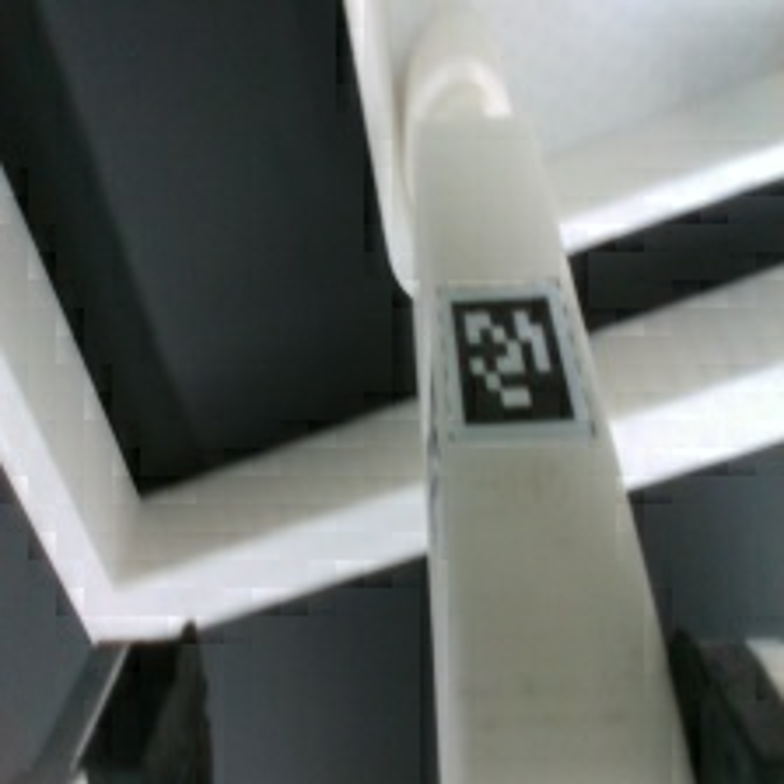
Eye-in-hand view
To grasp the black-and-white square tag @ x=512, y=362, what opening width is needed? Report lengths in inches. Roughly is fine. 1in
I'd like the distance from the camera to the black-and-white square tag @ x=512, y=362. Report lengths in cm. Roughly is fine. 11cm
